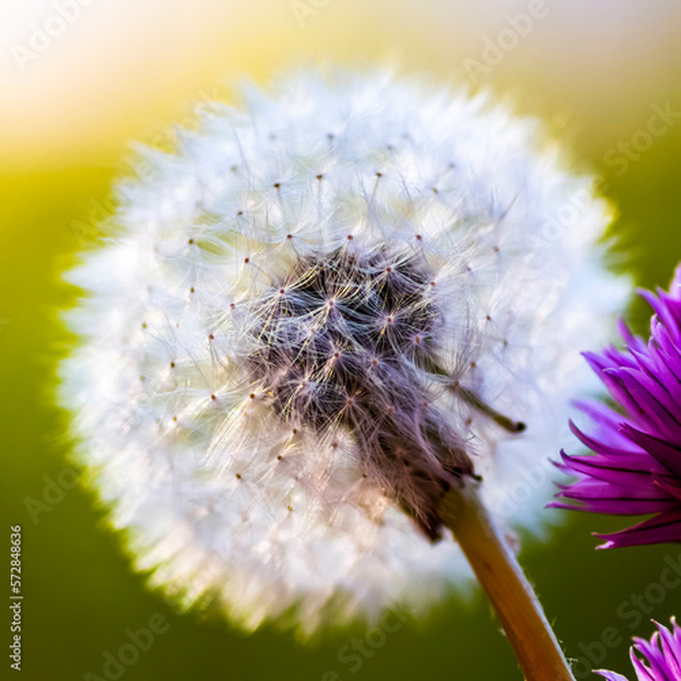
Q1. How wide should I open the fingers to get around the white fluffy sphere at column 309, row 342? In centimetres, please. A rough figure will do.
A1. 4 cm.

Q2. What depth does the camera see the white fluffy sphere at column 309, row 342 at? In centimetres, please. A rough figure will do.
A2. 8 cm.

